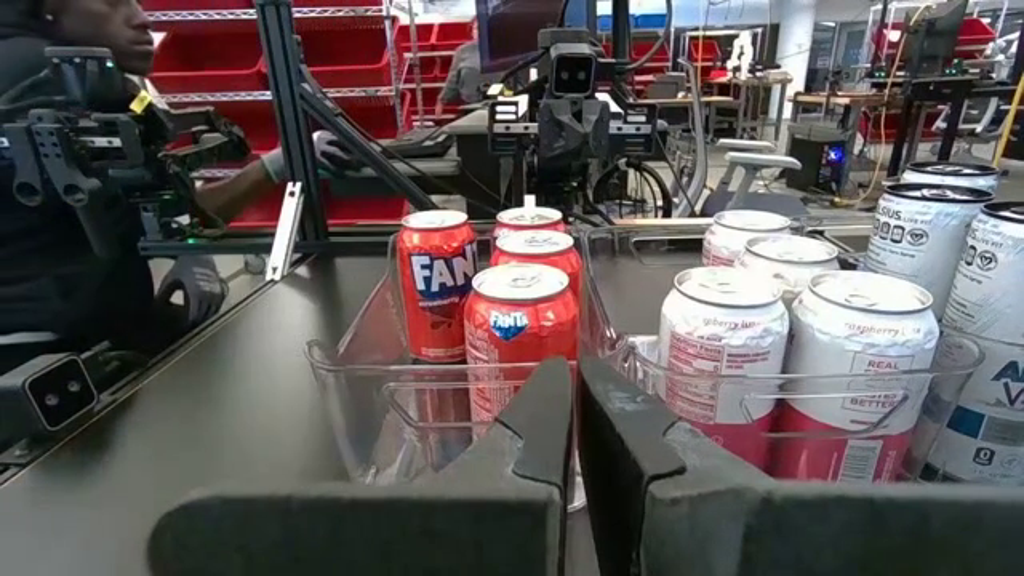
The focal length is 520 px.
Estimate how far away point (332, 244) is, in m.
0.744
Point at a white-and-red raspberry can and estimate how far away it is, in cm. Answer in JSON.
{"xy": [724, 330], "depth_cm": 26.5}
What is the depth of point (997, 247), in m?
0.297
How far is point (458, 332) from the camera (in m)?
0.361
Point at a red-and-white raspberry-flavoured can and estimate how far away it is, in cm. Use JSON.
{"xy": [866, 327], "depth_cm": 24.8}
